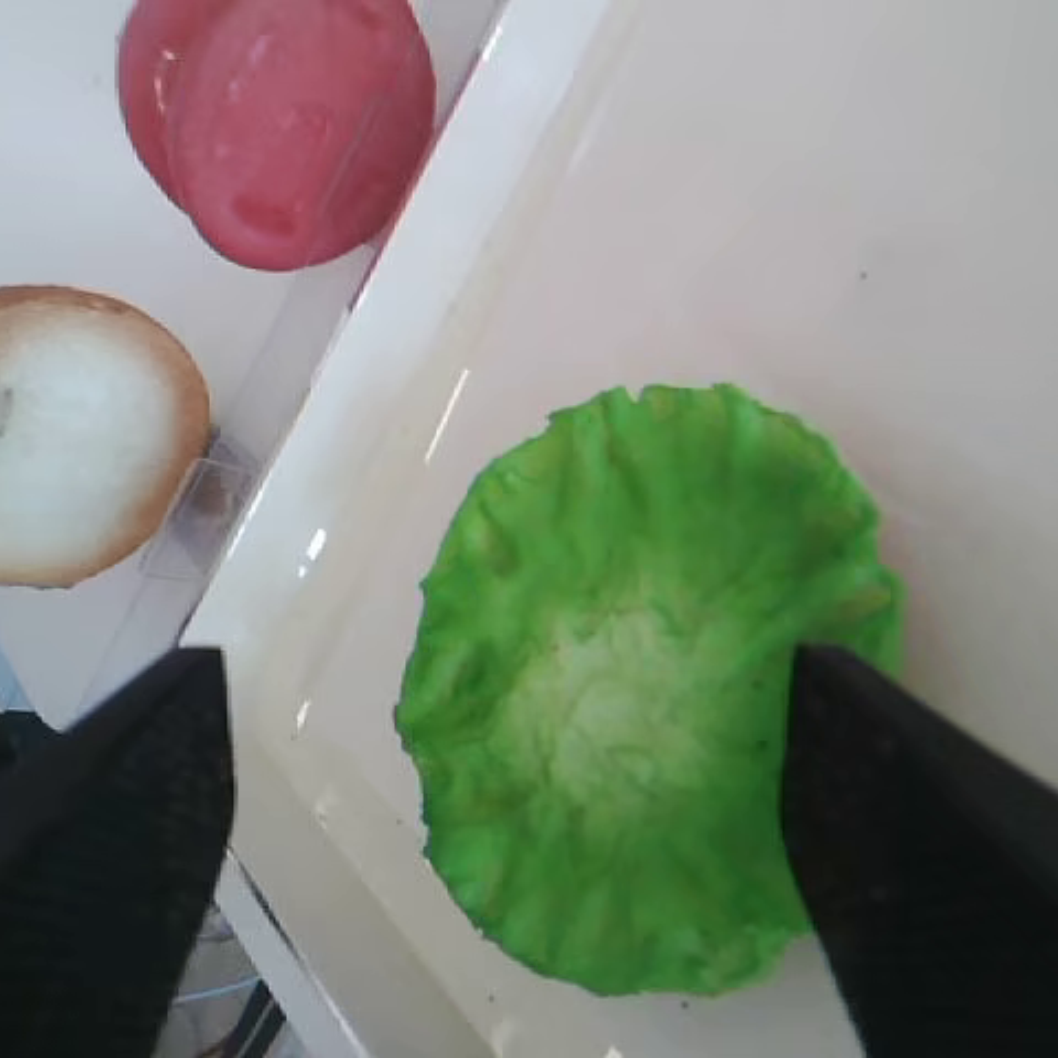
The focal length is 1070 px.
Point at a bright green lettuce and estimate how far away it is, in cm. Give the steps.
Position in the image: (638, 567)
Endpoints: (543, 972), (737, 391)
Apparent span = sqrt((737 - 543)**2 + (972 - 391)**2) = 613 px
Real span ~ 10.9 cm
Distance = focal length * real span / apparent span = 1070 * 10.9 / 613 = 19.0 cm
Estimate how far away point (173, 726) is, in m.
0.102
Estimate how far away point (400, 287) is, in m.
0.294
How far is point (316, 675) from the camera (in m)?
0.309
